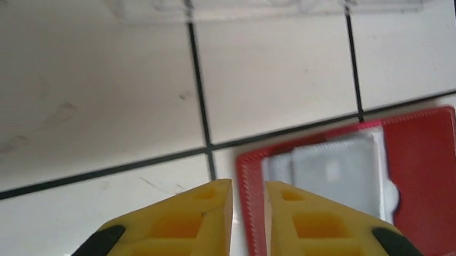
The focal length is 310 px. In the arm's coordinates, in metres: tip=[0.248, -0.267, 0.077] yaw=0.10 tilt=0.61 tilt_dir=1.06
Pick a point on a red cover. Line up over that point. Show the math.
Red cover: pixel (421, 139)
Where the gripper would land: (198, 153)
Error right in the image ~ 0.147 m
Error up in the image ~ 0.000 m
Image right, in the arm's axes = (cos(yaw), sin(yaw)) = (cos(0.10), sin(0.10)) = (0.995, 0.100)
Image up, in the arm's axes = (-sin(yaw), cos(yaw)) = (-0.100, 0.995)
Move = error right * image right + error up * image up = 0.147 * (0.995, 0.100) + 0.000 * (-0.100, 0.995) = (0.146, 0.015) m
Goal = tip + move = (0.248, -0.267) + (0.146, 0.015) = (0.394, -0.252) m
Length of the move = sqrt(0.146**2 + 0.015**2) = 0.147 m
Lined up before moving (within 0.02 m)? 0.147 >= 0.02, so no
